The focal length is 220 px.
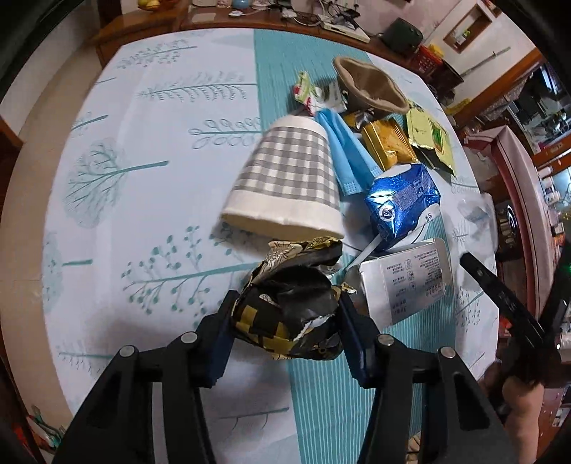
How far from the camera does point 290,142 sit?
0.143 meters

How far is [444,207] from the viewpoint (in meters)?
0.243

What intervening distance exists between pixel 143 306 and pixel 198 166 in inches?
4.92

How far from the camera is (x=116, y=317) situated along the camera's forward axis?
13.0cm

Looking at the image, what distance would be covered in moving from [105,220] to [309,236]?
17.2cm

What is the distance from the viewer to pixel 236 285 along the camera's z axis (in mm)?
161

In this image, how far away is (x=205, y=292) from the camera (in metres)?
0.154

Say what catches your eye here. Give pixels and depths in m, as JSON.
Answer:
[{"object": "blue foil bag", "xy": [403, 203], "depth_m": 0.169}, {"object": "crumpled black-and-gold wrapper", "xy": [296, 282], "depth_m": 0.096}, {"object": "yellow packet", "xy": [385, 146], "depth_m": 0.204}, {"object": "grey checked paper cup", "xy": [286, 178], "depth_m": 0.139}, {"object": "tablecloth", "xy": [150, 221], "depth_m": 0.153}, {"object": "blue face mask", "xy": [343, 150], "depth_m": 0.182}]

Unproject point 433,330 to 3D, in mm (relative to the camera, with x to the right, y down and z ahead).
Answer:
(174, 104, 198)

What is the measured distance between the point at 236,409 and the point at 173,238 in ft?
0.484

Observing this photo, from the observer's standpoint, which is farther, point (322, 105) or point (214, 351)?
point (322, 105)

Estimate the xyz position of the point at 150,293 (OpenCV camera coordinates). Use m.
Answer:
(-0.103, 0.039, 0.143)

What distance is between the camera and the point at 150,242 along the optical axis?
5.91 inches

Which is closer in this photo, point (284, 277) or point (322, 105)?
point (284, 277)

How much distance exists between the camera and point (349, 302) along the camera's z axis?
0.101 metres

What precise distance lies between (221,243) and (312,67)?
0.916 feet

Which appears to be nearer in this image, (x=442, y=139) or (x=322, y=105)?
(x=322, y=105)

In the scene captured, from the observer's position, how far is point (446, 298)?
0.695 ft
